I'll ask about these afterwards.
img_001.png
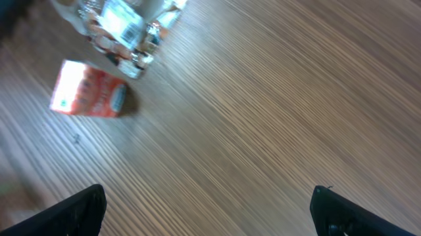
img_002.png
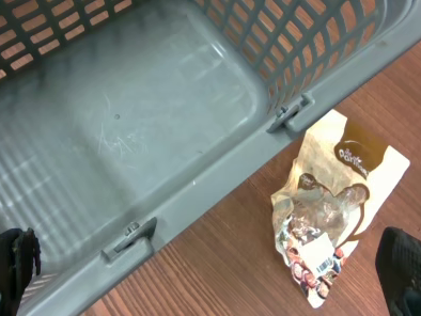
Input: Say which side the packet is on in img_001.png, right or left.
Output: Left
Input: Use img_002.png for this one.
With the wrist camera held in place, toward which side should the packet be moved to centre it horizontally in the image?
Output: Left
